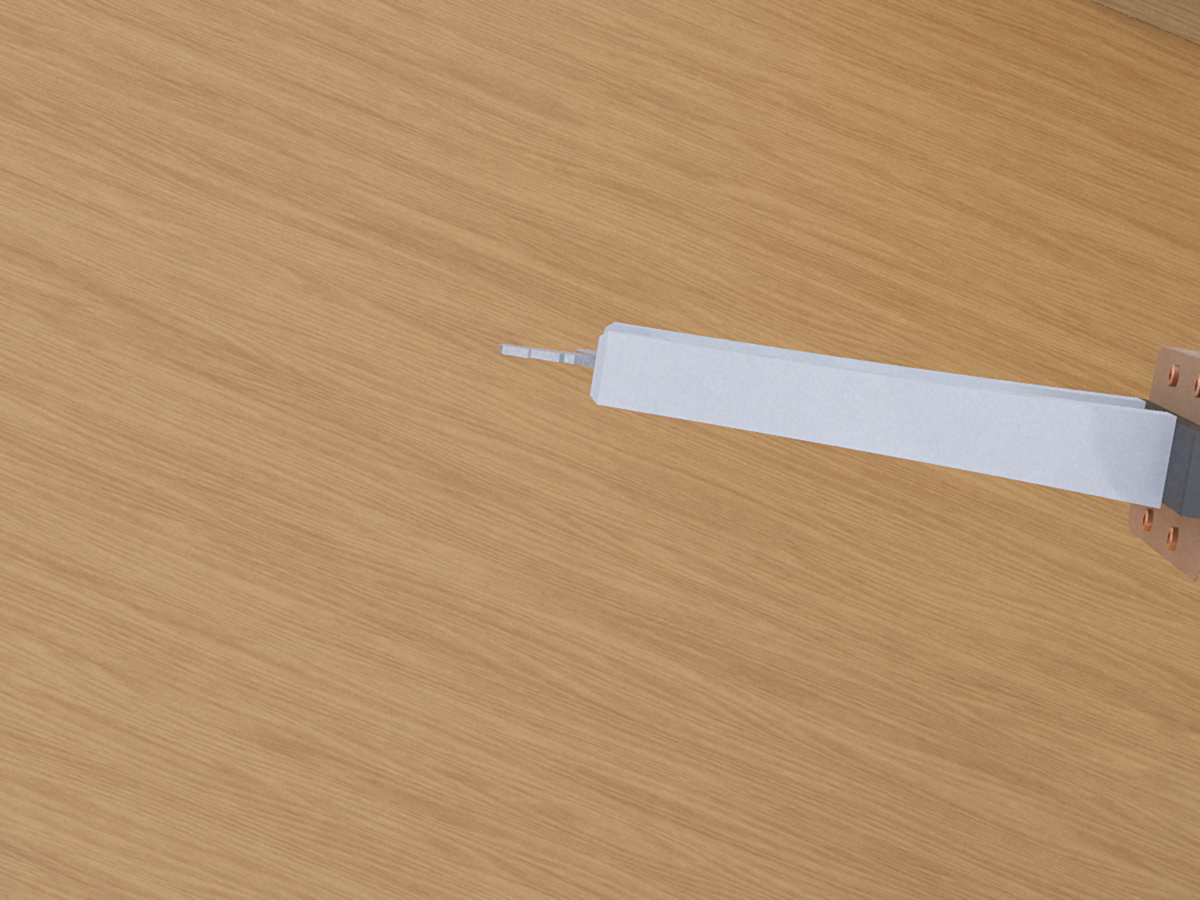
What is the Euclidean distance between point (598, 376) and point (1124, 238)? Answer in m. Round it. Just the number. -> 1.9
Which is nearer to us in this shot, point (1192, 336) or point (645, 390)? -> point (645, 390)
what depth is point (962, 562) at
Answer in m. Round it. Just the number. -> 2.2
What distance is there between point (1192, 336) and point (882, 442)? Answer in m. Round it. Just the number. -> 1.8
